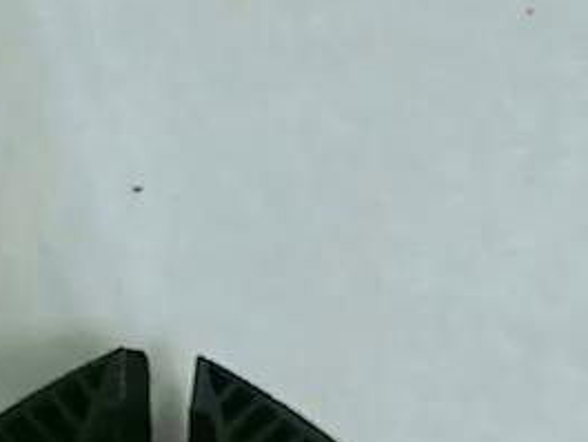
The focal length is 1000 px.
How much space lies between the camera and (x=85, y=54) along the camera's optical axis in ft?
0.40

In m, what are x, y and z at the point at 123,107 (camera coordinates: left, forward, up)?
(0.021, 0.122, 0.014)

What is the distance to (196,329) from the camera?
0.409 feet

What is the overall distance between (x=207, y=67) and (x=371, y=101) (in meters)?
0.02

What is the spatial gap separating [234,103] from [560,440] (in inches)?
2.42

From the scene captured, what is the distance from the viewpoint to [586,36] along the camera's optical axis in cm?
13.4

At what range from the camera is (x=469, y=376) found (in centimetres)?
13.2

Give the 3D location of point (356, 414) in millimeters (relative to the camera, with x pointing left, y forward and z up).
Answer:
(-8, 129, -25)

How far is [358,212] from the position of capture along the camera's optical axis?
128mm

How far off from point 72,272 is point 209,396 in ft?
0.08

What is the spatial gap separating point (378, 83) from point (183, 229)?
1.22 inches

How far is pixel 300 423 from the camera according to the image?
0.11m

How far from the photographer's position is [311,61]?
0.13m

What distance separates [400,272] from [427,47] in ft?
0.09

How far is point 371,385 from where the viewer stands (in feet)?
0.42

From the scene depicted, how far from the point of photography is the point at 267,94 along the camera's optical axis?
126 mm

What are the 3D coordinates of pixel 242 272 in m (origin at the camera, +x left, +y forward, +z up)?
(0.006, 0.126, -0.006)

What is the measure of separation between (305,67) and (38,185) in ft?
0.12
